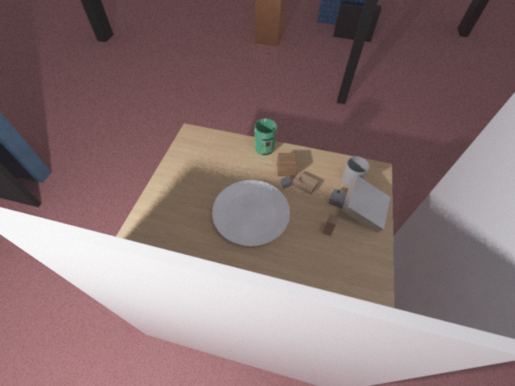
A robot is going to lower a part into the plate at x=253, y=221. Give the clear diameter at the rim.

250 millimetres

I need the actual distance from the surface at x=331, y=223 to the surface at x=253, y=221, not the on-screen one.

248 millimetres

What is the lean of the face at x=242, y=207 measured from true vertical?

90 degrees

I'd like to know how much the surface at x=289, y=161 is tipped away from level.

1 degree

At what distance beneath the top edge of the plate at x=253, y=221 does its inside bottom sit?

20 millimetres

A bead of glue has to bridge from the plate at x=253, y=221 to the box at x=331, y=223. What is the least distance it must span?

115 millimetres

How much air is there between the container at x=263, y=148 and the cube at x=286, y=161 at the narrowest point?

51 millimetres

